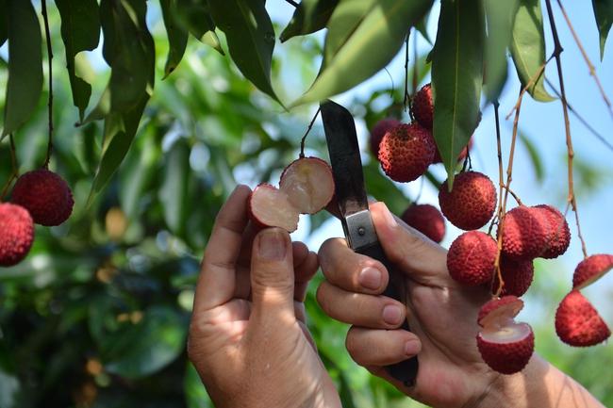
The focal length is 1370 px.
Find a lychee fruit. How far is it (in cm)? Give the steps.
Position in the image: (505, 335)
Edges: (498, 299), (510, 373)
Size in pixels = √((510 − 498)² + (373 − 299)²) = 75 px
Physical size ≈ 3.8 cm
Distance from the camera = focal length × physical size / size in pixels = 1370 × 3.8 / 75 = 69.4 cm
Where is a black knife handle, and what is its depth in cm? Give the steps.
Position in the image: (394, 293)
Edges: (377, 242), (409, 385)
Size in pixels = √((409 − 377)² + (385 − 242)²) = 147 px
Physical size ≈ 9.3 cm
Distance from the camera = focal length × physical size / size in pixels = 1370 × 9.3 / 147 = 86.7 cm
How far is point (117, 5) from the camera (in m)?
0.658
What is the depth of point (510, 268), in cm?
73.7
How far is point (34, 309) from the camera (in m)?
1.272
